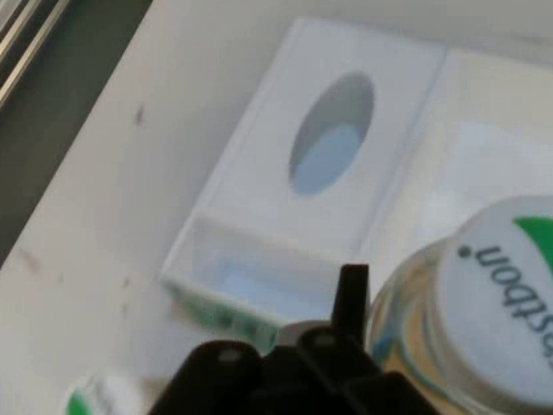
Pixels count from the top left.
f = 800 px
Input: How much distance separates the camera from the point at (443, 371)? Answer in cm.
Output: Depth: 13.2cm.
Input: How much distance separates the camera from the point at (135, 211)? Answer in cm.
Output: Depth: 56.6cm.
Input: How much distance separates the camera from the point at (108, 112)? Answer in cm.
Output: Depth: 61.3cm.
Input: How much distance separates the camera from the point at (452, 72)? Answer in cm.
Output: Depth: 46.7cm.
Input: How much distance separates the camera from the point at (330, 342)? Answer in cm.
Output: Depth: 13.6cm.
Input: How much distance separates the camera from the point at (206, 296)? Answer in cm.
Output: Depth: 43.7cm.
